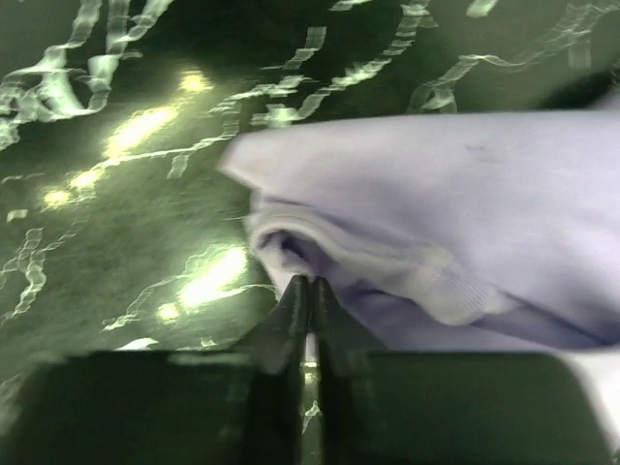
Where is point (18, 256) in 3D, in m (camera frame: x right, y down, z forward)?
(-0.129, 0.009, 0.163)

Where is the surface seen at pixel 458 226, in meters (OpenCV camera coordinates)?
(0.053, -0.004, 0.138)

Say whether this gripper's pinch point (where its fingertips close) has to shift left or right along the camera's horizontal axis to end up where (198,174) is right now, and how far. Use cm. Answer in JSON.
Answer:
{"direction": "left", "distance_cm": 4.8}

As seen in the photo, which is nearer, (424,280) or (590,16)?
(424,280)

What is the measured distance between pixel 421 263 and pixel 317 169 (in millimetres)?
52

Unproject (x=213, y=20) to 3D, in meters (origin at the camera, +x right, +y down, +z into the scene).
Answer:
(-0.040, -0.086, 0.149)

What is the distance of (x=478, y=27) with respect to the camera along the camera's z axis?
0.158m

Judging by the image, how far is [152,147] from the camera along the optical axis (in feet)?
0.518

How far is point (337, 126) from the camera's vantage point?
0.143 m

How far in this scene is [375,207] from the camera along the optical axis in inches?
5.59

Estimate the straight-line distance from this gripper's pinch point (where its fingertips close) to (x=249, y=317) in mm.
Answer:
44

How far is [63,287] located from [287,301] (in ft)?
0.382

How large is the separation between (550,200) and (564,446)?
0.402 ft

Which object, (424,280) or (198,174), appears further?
(198,174)

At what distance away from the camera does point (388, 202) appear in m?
0.141

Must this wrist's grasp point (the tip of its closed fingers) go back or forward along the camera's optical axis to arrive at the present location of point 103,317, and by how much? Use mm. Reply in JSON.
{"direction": "forward", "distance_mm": 23}

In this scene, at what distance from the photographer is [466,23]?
0.515 feet

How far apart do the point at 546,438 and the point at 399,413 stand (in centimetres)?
1.2

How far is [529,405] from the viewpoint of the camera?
3.1 centimetres

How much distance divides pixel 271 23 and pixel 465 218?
0.108 metres

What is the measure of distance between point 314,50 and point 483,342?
0.133 meters

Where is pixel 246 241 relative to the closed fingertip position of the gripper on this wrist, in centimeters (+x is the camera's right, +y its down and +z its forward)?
(-2.8, -1.7, 2.1)

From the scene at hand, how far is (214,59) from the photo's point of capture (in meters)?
0.152

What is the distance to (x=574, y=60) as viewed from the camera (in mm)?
164

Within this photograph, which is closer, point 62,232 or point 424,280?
point 424,280
